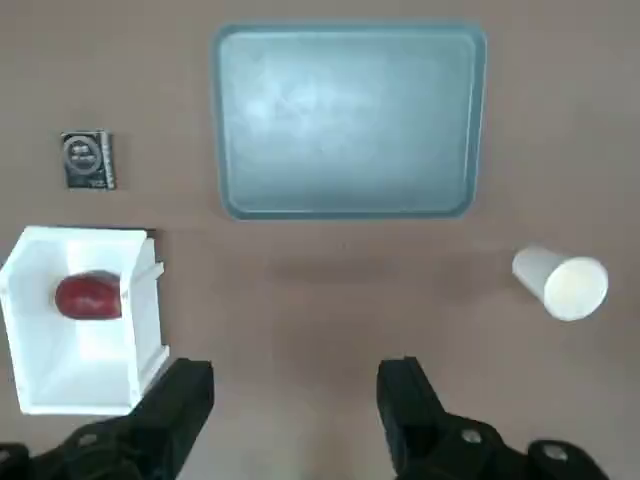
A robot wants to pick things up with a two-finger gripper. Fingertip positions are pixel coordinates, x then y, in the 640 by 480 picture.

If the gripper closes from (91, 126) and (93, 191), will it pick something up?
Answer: Yes

